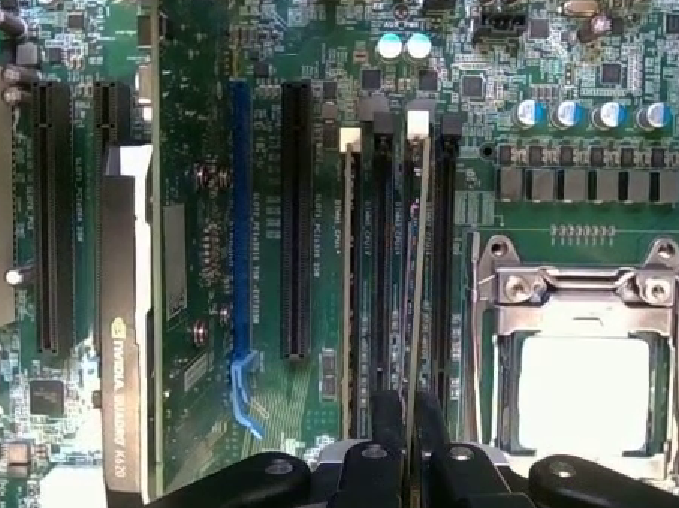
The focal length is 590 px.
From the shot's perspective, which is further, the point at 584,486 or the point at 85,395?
the point at 85,395

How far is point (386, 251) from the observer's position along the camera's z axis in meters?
0.194

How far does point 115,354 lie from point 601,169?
0.501 feet

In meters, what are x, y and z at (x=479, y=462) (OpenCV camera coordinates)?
(0.026, 0.038, 0.109)

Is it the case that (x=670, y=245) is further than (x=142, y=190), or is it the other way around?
(x=670, y=245)

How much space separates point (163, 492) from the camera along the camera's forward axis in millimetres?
136

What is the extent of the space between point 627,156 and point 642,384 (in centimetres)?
7.6

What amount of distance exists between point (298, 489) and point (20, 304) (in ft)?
0.490

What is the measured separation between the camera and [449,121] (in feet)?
0.569

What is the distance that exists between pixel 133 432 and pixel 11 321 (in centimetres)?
10.0

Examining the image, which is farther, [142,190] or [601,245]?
[601,245]

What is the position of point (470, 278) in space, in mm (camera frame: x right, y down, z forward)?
(44, 8, 196)

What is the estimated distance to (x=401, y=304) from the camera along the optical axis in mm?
196

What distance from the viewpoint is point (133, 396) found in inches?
5.26

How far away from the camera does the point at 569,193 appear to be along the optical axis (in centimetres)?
18.7

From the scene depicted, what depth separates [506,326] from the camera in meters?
0.192

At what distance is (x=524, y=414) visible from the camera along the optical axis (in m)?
0.194

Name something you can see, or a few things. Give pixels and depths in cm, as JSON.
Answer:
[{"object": "card marked NVIDIA QUADRO", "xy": [124, 359], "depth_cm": 13.3}, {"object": "motherboard", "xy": [600, 60], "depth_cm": 18.8}]
